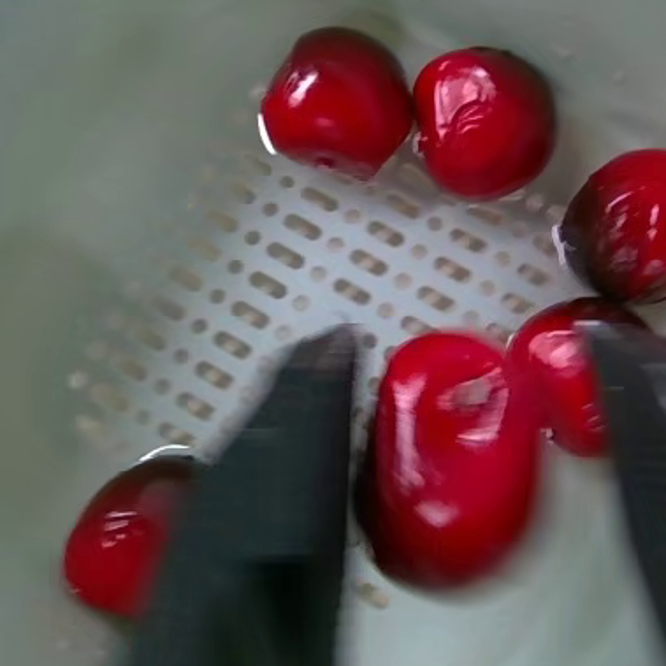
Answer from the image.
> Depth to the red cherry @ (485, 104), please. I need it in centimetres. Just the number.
13.9
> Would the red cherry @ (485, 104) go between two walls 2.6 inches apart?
Yes.
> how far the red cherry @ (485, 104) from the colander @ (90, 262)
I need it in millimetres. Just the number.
99
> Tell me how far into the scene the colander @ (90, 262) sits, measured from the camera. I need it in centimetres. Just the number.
16.2
